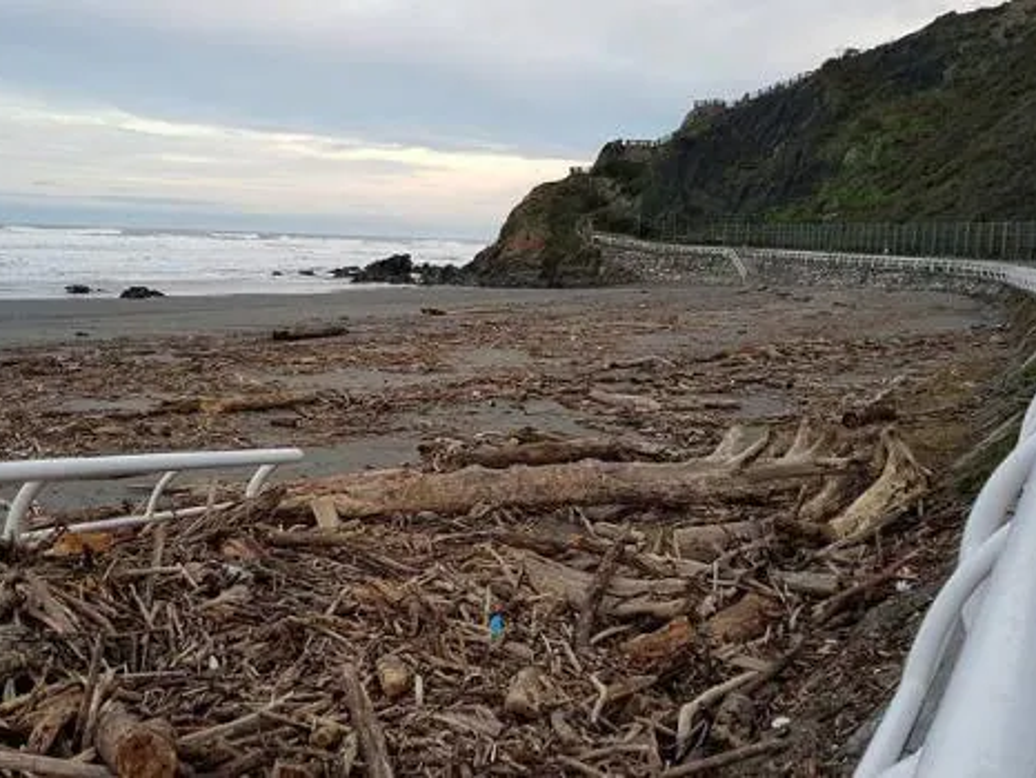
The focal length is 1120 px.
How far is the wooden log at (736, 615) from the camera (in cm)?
469.5
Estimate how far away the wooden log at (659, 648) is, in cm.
436.3
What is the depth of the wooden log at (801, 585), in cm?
508.2
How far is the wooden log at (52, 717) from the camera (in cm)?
339.5
